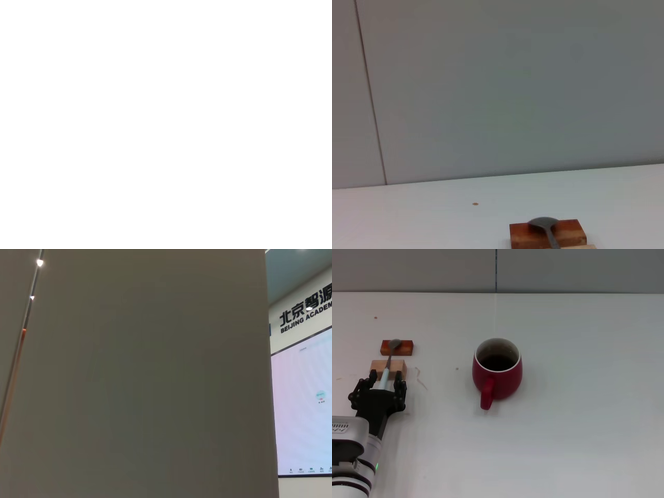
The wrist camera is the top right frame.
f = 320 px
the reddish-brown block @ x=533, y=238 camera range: 25.2 centimeters
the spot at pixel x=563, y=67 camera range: 42.8 centimeters
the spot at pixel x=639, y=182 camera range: 39.9 centimeters
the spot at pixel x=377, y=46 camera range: 40.8 centimeters
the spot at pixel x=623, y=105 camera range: 44.6 centimeters
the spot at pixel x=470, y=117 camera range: 44.3 centimeters
